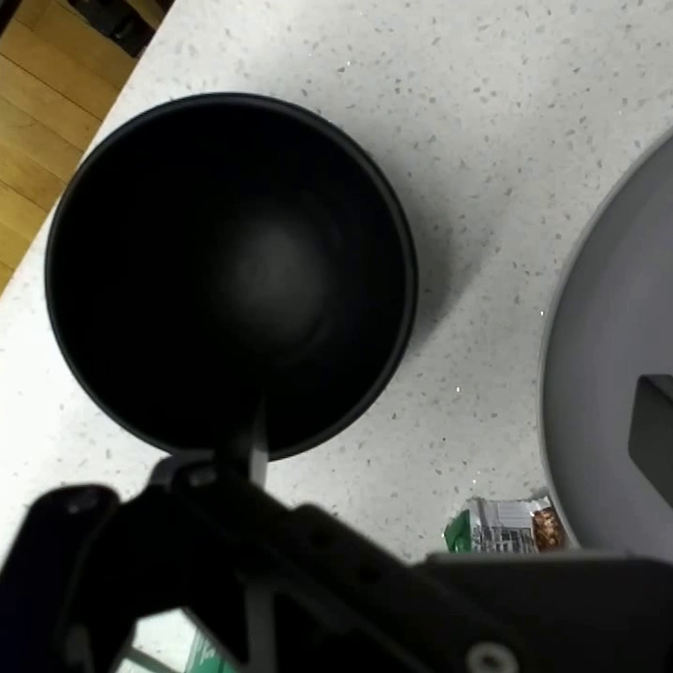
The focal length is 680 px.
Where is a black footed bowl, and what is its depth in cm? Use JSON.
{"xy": [268, 270], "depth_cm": 27.6}
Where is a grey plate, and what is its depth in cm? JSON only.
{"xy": [614, 279], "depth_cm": 27.8}
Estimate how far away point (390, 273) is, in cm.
23.6
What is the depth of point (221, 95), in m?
0.213
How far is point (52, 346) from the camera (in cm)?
28.9
